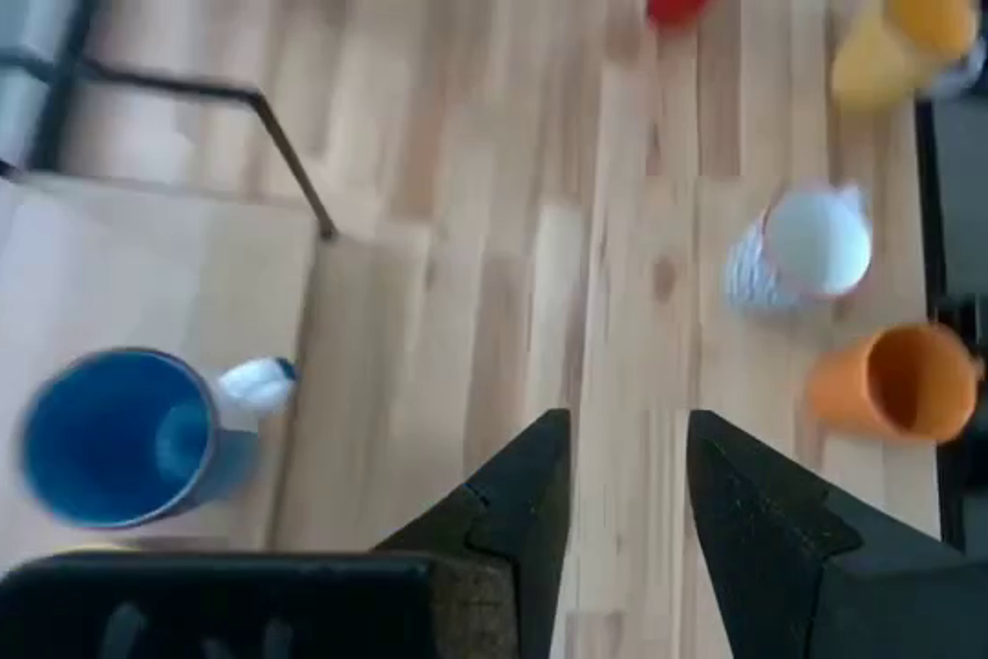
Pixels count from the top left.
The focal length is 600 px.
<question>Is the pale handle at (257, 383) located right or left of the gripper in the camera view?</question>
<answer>left</answer>
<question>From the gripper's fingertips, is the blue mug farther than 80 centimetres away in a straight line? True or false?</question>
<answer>false</answer>
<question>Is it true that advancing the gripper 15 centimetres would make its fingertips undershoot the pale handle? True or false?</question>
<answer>true</answer>
